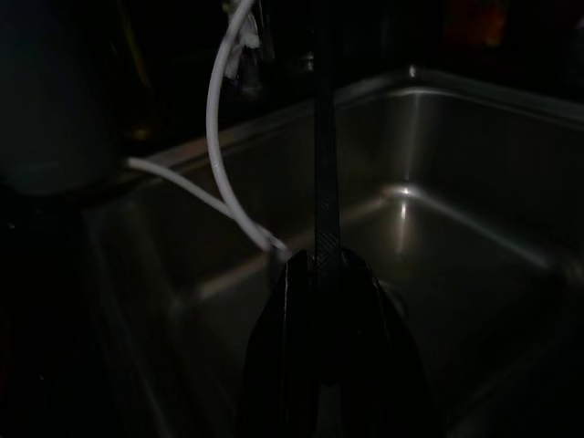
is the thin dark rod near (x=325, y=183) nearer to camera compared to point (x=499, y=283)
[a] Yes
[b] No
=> a
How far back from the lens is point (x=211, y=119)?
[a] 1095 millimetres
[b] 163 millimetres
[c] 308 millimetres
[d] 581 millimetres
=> c
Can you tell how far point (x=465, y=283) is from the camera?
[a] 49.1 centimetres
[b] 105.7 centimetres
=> a
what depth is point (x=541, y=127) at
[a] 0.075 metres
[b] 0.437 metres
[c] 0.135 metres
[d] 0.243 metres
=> b
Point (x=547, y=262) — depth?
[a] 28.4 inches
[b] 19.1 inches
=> b
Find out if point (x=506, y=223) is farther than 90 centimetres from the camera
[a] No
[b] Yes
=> a
